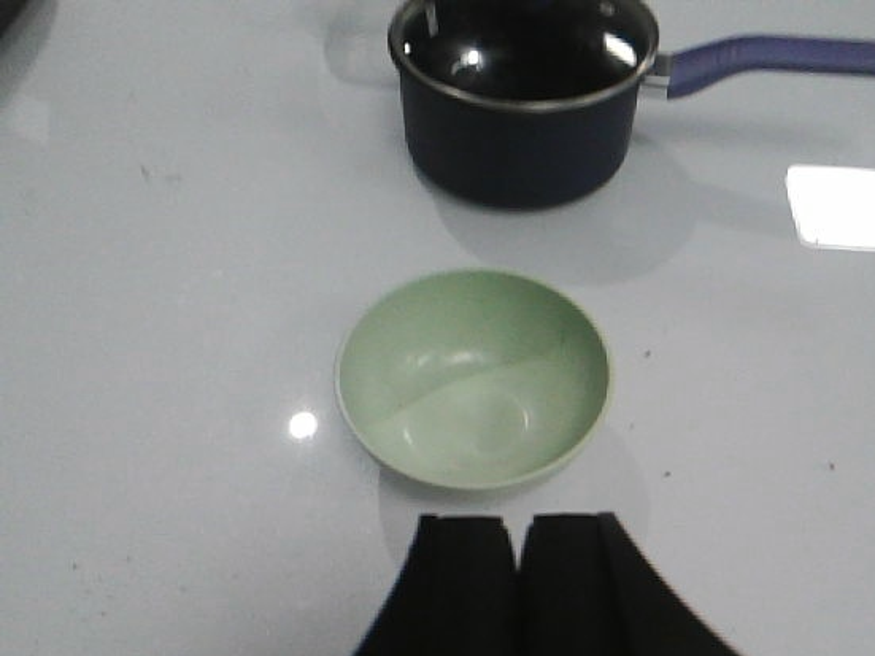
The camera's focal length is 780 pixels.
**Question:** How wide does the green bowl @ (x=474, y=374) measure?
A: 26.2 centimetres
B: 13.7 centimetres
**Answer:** B

